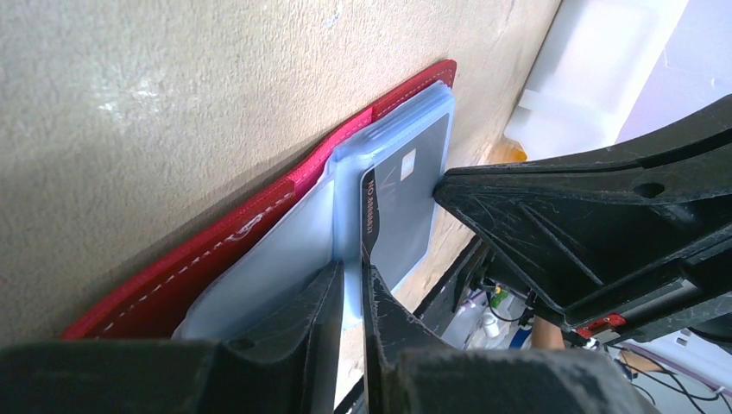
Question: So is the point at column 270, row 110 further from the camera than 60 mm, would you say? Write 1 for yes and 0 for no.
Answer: 1

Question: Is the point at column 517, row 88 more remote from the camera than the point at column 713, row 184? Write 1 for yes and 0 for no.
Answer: 1

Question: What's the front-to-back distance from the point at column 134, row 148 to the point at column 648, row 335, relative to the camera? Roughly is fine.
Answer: 86 mm

